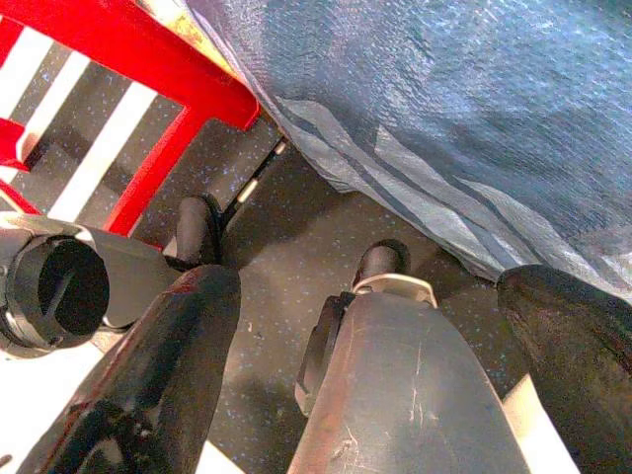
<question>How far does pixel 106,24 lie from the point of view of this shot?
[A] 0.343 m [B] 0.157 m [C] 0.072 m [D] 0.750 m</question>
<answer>A</answer>
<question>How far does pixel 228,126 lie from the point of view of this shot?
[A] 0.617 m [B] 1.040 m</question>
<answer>A</answer>
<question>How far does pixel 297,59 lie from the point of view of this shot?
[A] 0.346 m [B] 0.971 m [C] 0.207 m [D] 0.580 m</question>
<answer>C</answer>
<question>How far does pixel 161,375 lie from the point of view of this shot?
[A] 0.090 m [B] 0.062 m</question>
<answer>B</answer>
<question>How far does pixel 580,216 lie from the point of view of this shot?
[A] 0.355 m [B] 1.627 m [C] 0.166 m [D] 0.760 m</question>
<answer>C</answer>
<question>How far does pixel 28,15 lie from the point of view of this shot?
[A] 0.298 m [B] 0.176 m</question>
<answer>A</answer>
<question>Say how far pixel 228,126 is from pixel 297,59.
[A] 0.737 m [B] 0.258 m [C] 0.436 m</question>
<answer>C</answer>
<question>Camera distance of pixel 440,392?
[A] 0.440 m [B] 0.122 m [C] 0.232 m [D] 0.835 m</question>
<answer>B</answer>
